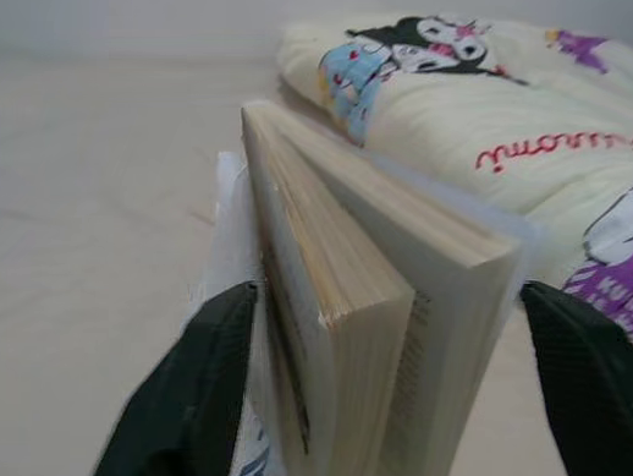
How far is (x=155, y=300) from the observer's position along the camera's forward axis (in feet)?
1.312

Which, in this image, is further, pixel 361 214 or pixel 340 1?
pixel 340 1

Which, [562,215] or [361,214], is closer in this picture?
[361,214]

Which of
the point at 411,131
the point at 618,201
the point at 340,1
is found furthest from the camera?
the point at 340,1

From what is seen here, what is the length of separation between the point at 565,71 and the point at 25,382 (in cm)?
79.1

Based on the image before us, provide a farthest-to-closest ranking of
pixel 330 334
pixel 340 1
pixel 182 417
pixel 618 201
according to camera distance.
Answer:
pixel 340 1, pixel 618 201, pixel 330 334, pixel 182 417

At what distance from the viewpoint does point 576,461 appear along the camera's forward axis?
8.2 centimetres

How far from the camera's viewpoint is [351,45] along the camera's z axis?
0.624 metres

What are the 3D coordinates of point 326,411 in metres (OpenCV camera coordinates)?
(0.003, 0.047, 0.137)

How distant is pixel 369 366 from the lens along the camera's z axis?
12.8 centimetres

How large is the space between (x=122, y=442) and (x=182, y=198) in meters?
0.471

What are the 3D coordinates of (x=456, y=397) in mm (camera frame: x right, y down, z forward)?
(46, 52, 162)

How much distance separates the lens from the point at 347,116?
630 mm

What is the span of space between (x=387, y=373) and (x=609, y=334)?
0.209 feet

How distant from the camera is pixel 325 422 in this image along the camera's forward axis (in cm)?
14.1

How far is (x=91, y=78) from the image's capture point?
802 millimetres

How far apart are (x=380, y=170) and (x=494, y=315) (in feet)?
0.198

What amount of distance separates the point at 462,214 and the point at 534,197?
0.271m

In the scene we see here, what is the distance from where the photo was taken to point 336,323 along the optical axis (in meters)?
0.115

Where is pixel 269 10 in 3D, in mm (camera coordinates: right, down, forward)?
(-80, -388, 856)

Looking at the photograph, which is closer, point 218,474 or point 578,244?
point 218,474

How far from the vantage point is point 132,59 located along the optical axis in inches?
34.44

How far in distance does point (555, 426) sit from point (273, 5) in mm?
883
